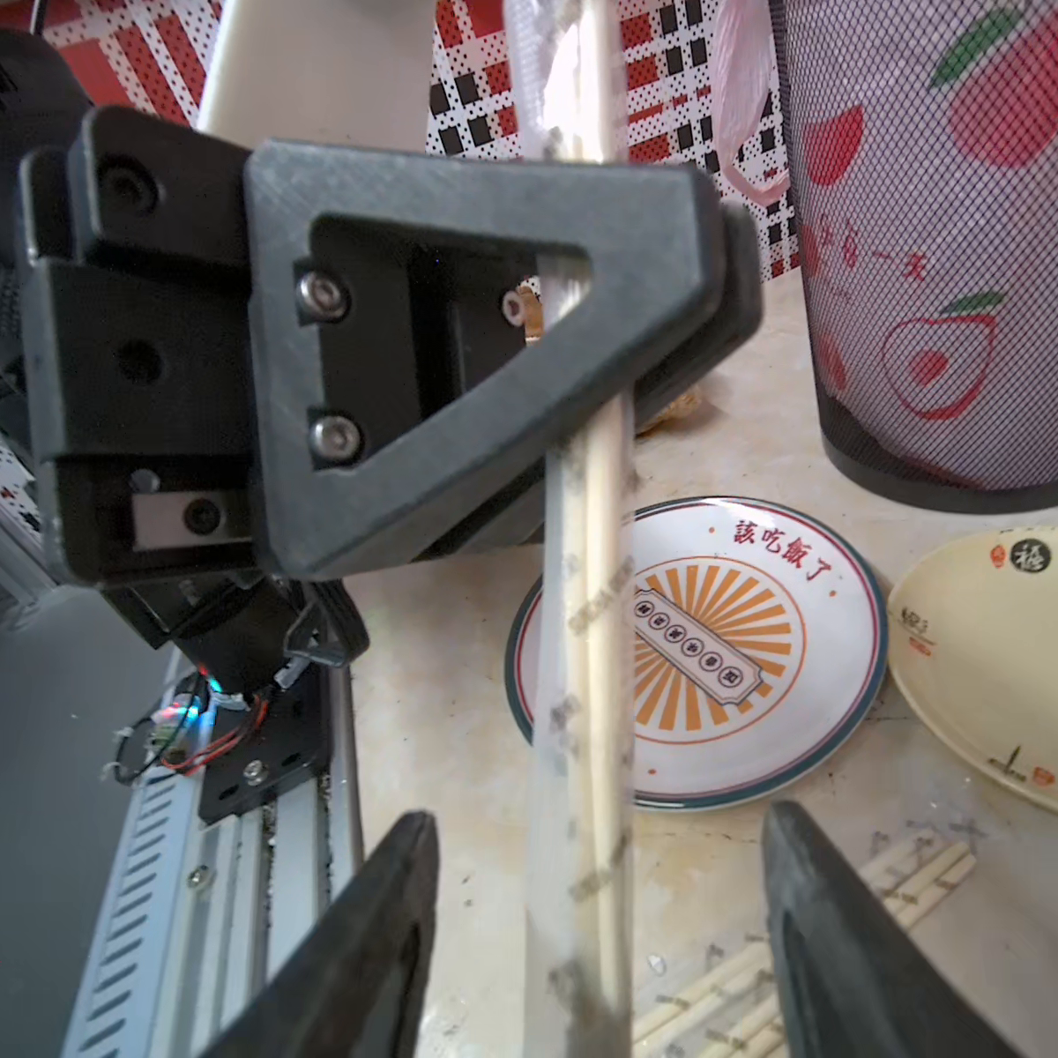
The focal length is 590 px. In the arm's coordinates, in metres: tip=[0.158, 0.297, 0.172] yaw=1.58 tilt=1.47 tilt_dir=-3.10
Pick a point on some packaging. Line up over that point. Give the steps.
Packaging: at (551, 732)
Going straight down, the gripper lands at: (596, 858)
Gap right in the picture: about -0.001 m
Gap up in the picture: about 0.004 m
Picture right, in the arm's axes = (cos(yaw), sin(yaw)) = (cos(1.58), sin(1.58)) = (-0.009, 1.000)
Picture up, in the arm's axes = (-sin(yaw), cos(yaw)) = (-1.000, -0.009)
Move = gap right * picture right + gap up * picture up = -0.001 * (-0.009, 1.000) + 0.004 * (-1.000, -0.009) = (-0.004, -0.001) m
New position = tip + move = (0.158, 0.297) + (-0.004, -0.001) = (0.154, 0.296) m
Distance to move = sqrt((-0.004)^2 + (-0.001)^2) = 0.004 m
Already lined up (within 0.02 m)? 0.004 < 0.02, so yes
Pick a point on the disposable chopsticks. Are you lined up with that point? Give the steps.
Disposable chopsticks: at (596, 642)
Going straight down, the gripper lands at: (596, 858)
Gap right in the picture: about 0.009 m
Gap up in the picture: about 0.009 m
Picture right, in the arm's axes = (cos(yaw), sin(yaw)) = (cos(1.58), sin(1.58)) = (-0.009, 1.000)
Picture up, in the arm's axes = (-sin(yaw), cos(yaw)) = (-1.000, -0.009)
Move = gap right * picture right + gap up * picture up = 0.009 * (-0.009, 1.000) + 0.009 * (-1.000, -0.009) = (-0.009, 0.009) m
New position = tip + move = (0.158, 0.297) + (-0.009, 0.009) = (0.149, 0.306) m
Distance to move = sqrt((-0.009)^2 + 0.009^2) = 0.013 m
Lined up (within 0.02 m)? 0.013 < 0.02, so yes
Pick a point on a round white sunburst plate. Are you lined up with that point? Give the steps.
Round white sunburst plate: at (712, 649)
Going straight down, the gripper lands at: (596, 858)
Gap right in the picture: about 0.028 m
Gap up in the picture: about 0.185 m
Picture right, in the arm's axes = (cos(yaw), sin(yaw)) = (cos(1.58), sin(1.58)) = (-0.009, 1.000)
Picture up, in the arm's axes = (-sin(yaw), cos(yaw)) = (-1.000, -0.009)
Move = gap right * picture right + gap up * picture up = 0.028 * (-0.009, 1.000) + 0.185 * (-1.000, -0.009) = (-0.185, 0.026) m
New position = tip + move = (0.158, 0.297) + (-0.185, 0.026) = (-0.027, 0.323) m
Distance to move = sqrt((-0.185)^2 + 0.026^2) = 0.187 m
Lined up (within 0.02 m)? 0.187 >= 0.02, so no
